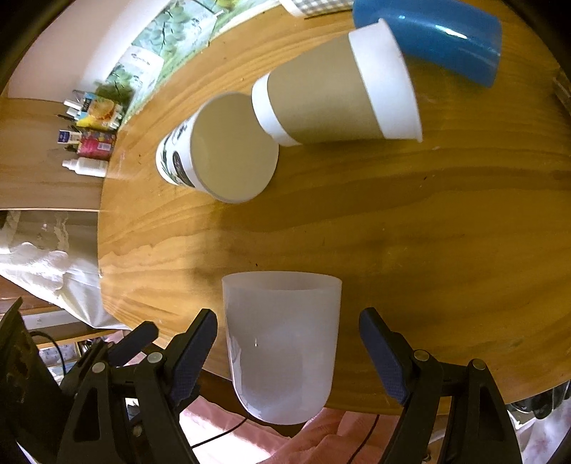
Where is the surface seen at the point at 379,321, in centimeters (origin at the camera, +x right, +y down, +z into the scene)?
(4.5, 3.4, 9.9)

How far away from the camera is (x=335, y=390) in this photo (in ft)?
0.447

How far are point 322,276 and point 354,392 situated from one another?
0.303ft

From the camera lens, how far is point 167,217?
21.9 cm

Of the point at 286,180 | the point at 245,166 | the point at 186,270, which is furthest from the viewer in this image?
the point at 186,270

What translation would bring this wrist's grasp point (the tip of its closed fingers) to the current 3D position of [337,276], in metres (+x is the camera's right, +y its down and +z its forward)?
(0.029, -0.022, 0.005)

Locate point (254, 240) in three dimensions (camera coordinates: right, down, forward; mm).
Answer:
(-25, -9, 163)

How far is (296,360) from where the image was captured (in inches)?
3.65

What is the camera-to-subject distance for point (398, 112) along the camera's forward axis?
0.229ft

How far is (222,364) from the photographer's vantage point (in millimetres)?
188

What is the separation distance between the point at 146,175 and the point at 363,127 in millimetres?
292

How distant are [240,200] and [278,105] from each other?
2.49 inches

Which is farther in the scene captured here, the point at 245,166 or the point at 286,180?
the point at 286,180

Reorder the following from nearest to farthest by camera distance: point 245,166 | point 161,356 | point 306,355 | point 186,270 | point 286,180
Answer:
point 161,356 < point 306,355 < point 245,166 < point 286,180 < point 186,270

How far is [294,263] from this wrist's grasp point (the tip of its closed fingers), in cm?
3.5

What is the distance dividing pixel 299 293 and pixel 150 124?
0.361 m

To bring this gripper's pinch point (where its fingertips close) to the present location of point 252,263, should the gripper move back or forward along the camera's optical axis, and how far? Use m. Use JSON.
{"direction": "forward", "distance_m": 0.035}

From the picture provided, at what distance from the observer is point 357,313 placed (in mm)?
129

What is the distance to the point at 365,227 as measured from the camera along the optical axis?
0.125 m

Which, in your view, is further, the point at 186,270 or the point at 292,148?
the point at 186,270

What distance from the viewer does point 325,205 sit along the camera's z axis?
5.37 inches

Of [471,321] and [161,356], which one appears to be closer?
[161,356]

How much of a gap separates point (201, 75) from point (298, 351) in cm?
31.8

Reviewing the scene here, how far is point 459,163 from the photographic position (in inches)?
3.72

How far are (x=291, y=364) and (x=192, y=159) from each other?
11.2 centimetres

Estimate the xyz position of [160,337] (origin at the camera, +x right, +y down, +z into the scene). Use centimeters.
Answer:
(-17.3, 11.4, 24.5)

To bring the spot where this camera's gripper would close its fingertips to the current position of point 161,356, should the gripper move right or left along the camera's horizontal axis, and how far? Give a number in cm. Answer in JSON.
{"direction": "left", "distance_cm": 5.3}
